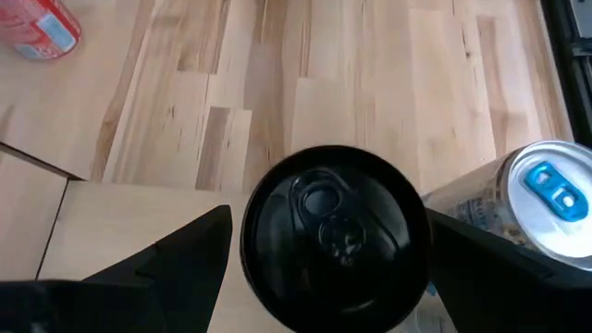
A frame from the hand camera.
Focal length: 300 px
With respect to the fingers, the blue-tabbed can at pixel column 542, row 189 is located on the right.
